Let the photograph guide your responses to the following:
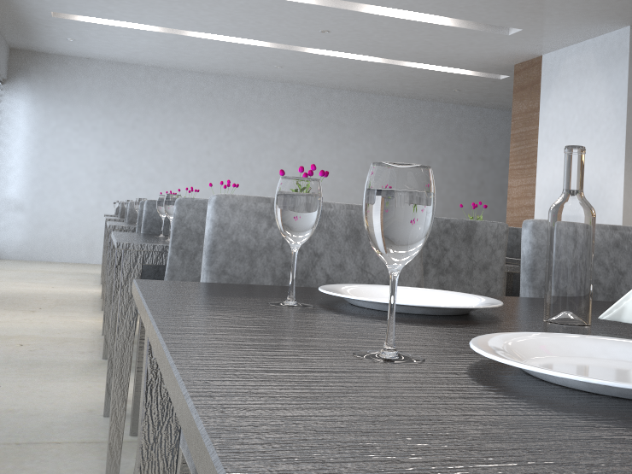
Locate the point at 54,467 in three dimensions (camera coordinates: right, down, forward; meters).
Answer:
(-0.72, 0.63, 2.17)

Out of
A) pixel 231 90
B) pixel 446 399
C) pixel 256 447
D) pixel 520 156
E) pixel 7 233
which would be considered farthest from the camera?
pixel 231 90

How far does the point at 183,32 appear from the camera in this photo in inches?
297

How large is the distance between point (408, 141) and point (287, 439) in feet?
33.5

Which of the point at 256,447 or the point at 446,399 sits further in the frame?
the point at 446,399

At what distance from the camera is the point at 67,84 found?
912 cm

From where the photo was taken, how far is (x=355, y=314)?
0.79 metres

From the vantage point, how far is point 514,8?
227 inches

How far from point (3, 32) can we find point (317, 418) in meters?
8.73

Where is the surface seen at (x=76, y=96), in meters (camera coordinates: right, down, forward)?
(-2.93, -1.71, 9.15)

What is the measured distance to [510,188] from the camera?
7.74m

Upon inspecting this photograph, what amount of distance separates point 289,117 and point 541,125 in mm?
3717

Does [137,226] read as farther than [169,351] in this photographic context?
Yes

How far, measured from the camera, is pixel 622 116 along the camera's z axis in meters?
6.07

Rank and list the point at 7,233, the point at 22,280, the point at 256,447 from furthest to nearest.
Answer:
the point at 7,233
the point at 22,280
the point at 256,447

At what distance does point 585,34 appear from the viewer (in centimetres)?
637

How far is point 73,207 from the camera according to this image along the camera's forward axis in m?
9.21

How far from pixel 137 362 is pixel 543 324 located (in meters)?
1.88

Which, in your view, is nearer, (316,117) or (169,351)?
(169,351)

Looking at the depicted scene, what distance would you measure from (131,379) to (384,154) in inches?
291

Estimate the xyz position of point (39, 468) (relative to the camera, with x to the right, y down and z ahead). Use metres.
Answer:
(-0.75, 0.63, 2.15)

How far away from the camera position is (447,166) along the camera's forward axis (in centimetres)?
1055

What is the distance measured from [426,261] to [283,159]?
7950mm
